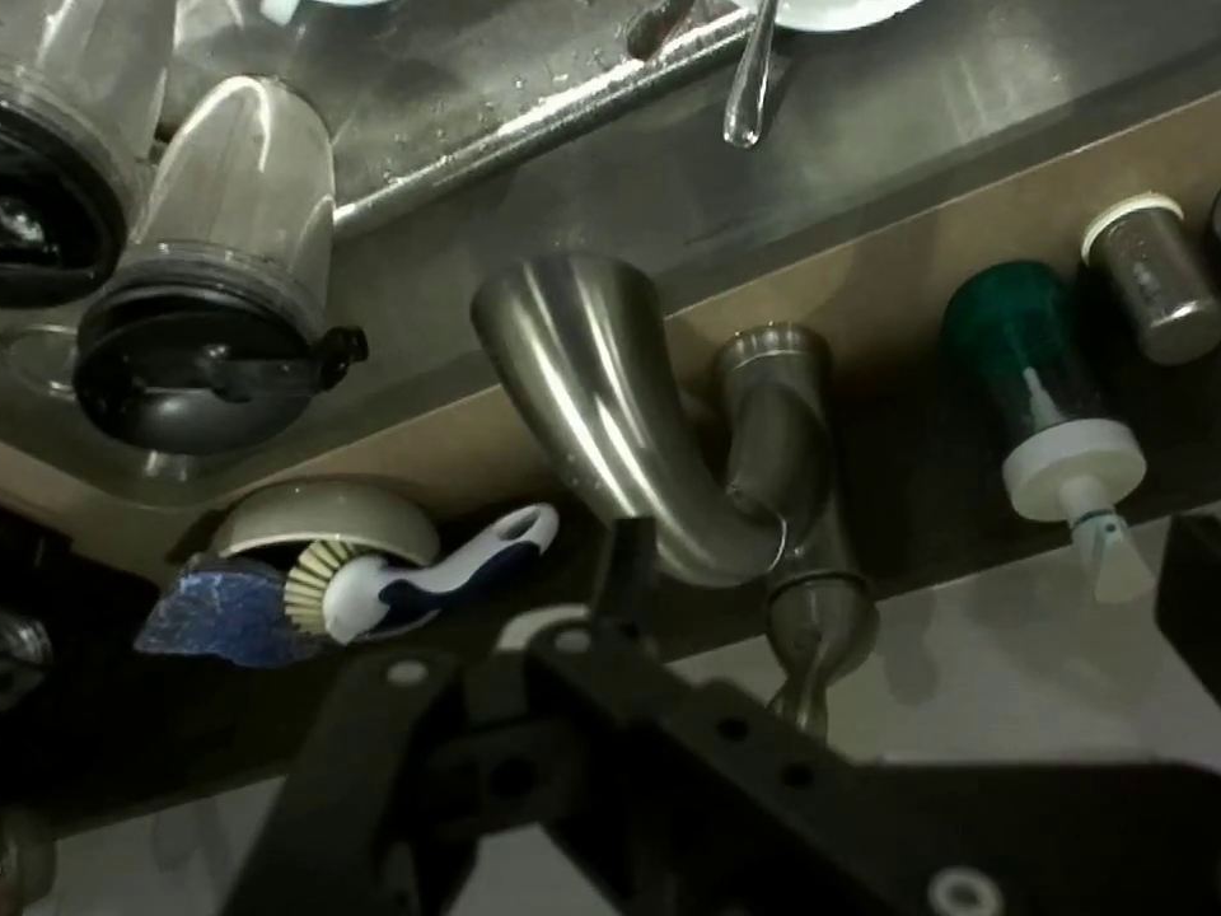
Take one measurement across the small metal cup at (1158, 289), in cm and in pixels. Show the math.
Actual span ≈ 8.1 cm
Opposite edges: (1117, 204), (1192, 360)
Span in pixels = √((1192 − 1117)² + (360 − 204)²) = 173 px
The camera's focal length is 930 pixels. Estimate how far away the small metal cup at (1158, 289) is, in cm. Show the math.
Depth = focal length × actual span / span in pixels = 930 × 8.1 / 173 = 43.5 cm
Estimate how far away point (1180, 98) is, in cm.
39.4
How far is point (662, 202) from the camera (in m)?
0.508
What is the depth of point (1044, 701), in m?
0.457
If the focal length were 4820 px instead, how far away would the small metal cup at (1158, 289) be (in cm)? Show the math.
Depth = focal length × actual span / span in pixels = 4820 × 8.1 / 173 = 225.7 cm
